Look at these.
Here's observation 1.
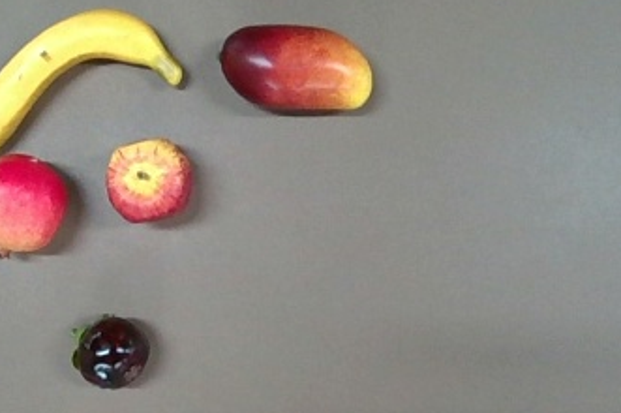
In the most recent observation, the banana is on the left.
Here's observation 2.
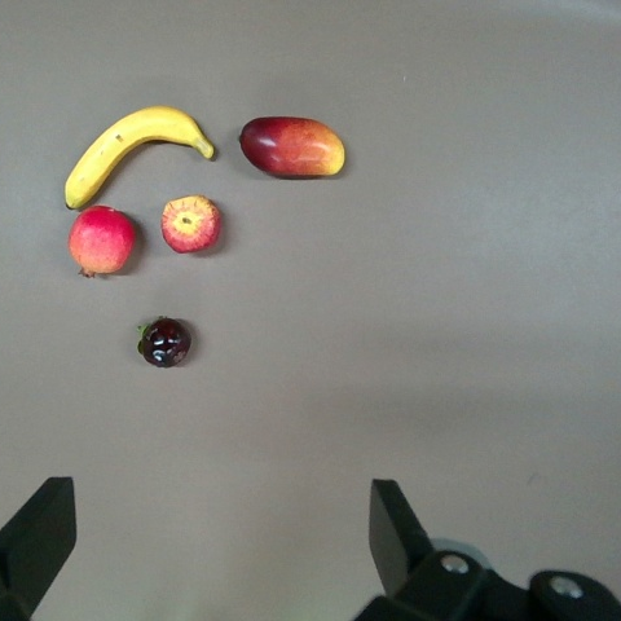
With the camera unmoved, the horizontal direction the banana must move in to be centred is right.
